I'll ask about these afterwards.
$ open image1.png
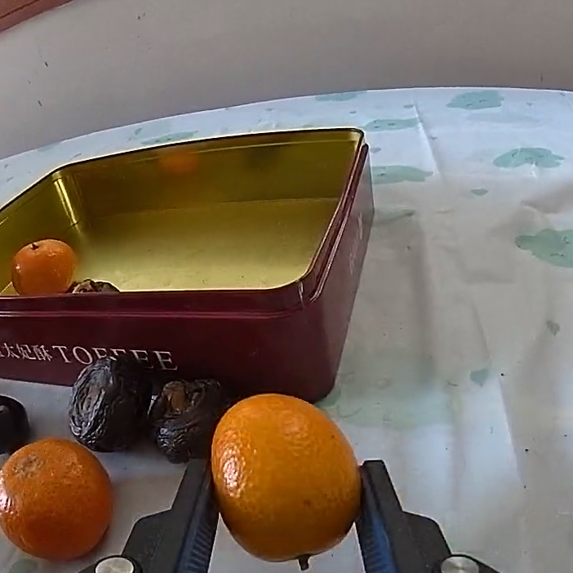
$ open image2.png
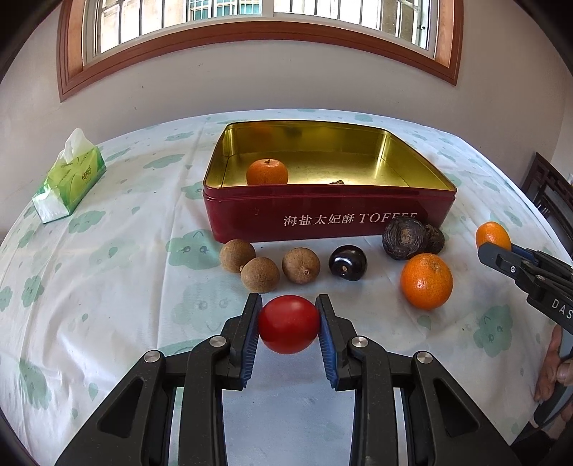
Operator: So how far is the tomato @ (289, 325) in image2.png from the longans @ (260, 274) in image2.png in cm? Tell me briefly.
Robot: About 5 centimetres apart.
